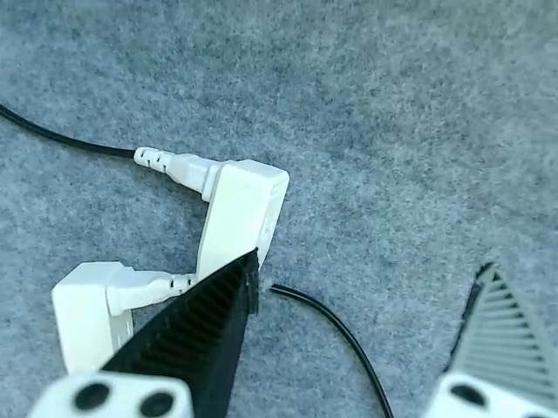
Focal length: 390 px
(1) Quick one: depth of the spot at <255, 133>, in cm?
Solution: 15.6 centimeters.
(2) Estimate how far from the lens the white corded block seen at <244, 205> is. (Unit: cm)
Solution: 13.3 centimeters.
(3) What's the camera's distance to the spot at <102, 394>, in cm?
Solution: 7.2 centimeters.
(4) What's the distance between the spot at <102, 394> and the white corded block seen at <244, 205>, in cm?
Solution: 7.4 centimeters.
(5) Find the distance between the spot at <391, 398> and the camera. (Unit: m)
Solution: 0.178 meters.
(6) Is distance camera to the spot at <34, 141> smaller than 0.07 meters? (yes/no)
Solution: No.
